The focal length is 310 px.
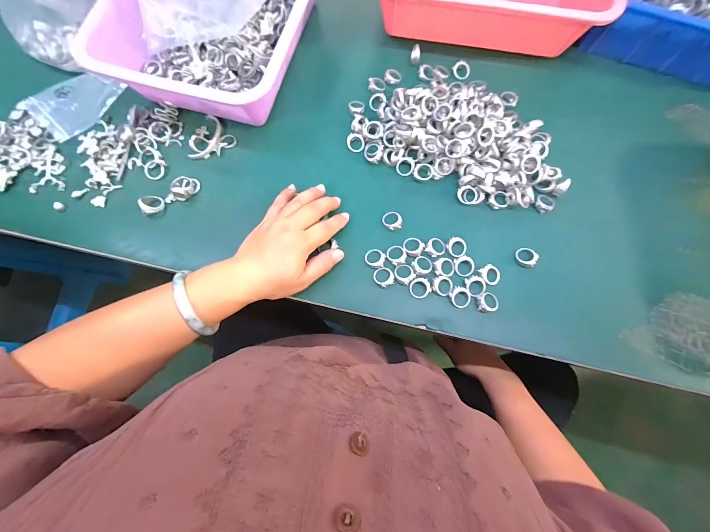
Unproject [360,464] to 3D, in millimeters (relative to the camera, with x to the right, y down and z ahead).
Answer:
(3, 114, 180)

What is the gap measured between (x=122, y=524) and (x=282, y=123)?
412 mm

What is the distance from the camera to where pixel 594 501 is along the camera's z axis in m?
0.287

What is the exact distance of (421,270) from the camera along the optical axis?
35.3cm

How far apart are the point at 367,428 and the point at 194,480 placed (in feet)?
0.316

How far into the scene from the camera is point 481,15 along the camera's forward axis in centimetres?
39.3

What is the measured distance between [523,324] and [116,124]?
54.9 centimetres

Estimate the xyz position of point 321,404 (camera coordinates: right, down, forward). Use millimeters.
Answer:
(-22, 90, 205)

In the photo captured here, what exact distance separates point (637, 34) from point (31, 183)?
2.544 ft

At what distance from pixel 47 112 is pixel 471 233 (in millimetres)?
546

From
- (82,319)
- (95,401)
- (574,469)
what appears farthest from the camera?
(574,469)

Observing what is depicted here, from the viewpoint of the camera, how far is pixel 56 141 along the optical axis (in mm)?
390

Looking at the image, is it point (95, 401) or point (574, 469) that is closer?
point (95, 401)

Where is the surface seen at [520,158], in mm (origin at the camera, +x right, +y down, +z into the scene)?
(190, -123, 361)

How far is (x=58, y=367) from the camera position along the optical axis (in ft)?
0.779

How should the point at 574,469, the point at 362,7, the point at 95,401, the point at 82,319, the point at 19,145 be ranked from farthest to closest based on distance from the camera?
1. the point at 362,7
2. the point at 19,145
3. the point at 574,469
4. the point at 82,319
5. the point at 95,401

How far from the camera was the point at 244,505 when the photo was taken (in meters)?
0.153

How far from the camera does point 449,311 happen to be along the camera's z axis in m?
0.346

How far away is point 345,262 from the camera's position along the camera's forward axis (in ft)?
1.166

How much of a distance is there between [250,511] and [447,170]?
0.366 meters

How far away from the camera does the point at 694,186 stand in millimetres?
392

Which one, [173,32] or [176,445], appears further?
[173,32]

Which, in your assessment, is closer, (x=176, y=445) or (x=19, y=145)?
(x=176, y=445)
